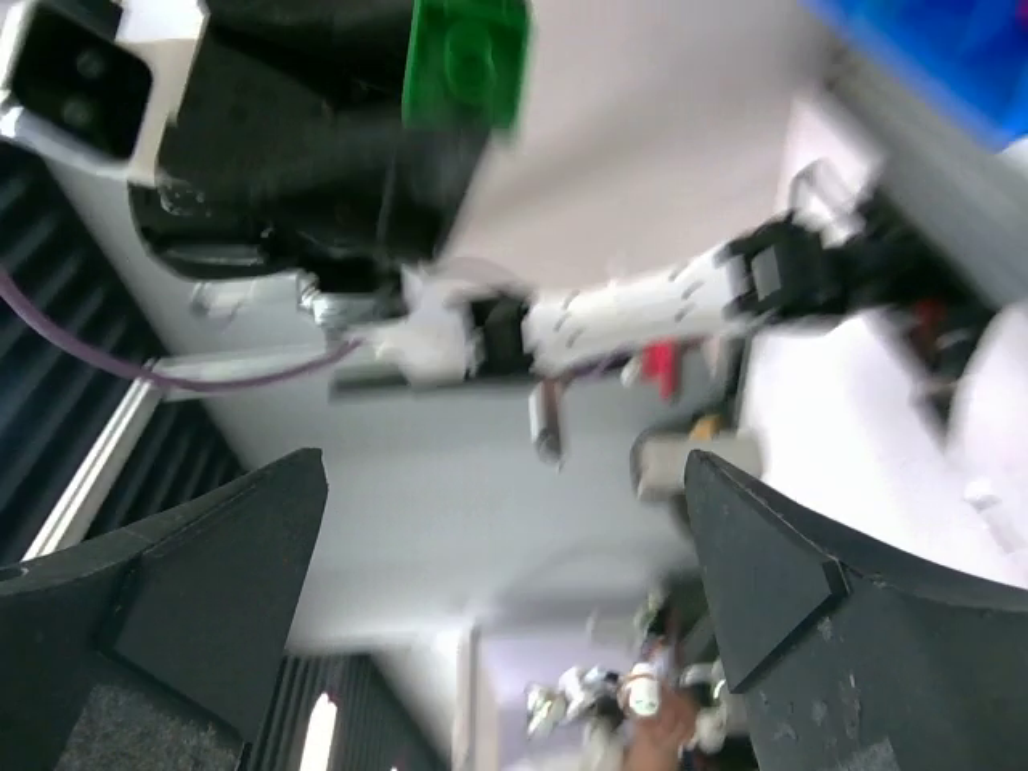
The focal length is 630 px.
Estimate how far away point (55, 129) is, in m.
0.208
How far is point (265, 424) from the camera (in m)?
2.705
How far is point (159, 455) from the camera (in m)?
2.514
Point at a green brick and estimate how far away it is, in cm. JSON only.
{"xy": [469, 44], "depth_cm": 15.2}
